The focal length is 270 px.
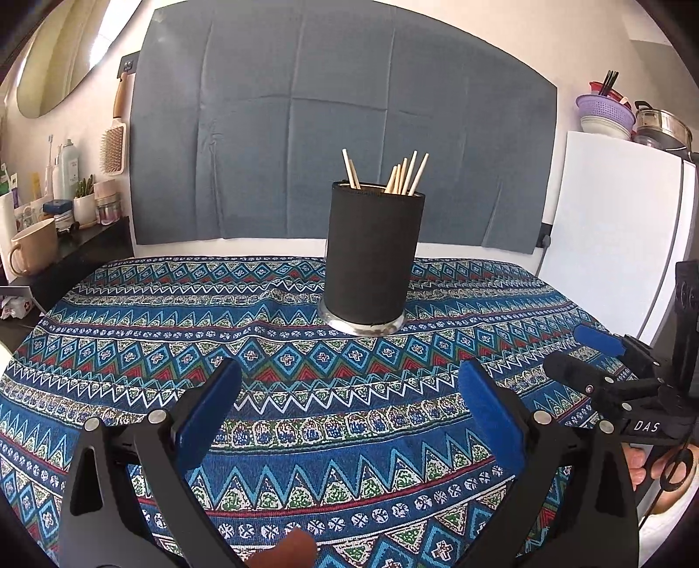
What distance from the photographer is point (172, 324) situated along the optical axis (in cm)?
27.9

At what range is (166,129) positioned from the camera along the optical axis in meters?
0.409

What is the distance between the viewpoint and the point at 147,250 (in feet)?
1.701

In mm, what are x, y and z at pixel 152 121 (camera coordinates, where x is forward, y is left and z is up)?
(389, 431, 359)

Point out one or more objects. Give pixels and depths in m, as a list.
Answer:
- patterned tablecloth [131, 332]: 0.246 m
- patterned cloth [306, 393]: 0.227 m
- black cup [371, 258]: 0.283 m

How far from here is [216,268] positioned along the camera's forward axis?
423 millimetres

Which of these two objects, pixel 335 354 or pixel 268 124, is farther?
pixel 268 124

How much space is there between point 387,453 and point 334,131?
559 mm

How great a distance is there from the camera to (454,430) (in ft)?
0.654

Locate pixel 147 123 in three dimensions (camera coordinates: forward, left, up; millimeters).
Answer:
(386, 445, 357)

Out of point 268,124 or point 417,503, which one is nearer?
point 417,503

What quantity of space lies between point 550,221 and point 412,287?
2.301 feet

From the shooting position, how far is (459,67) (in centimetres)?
46.3

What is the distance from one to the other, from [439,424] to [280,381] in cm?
15.1

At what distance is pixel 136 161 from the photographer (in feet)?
1.374

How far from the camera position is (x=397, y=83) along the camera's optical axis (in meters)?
0.471

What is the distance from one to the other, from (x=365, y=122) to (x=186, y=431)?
1.959 feet

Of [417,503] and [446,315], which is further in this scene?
[446,315]
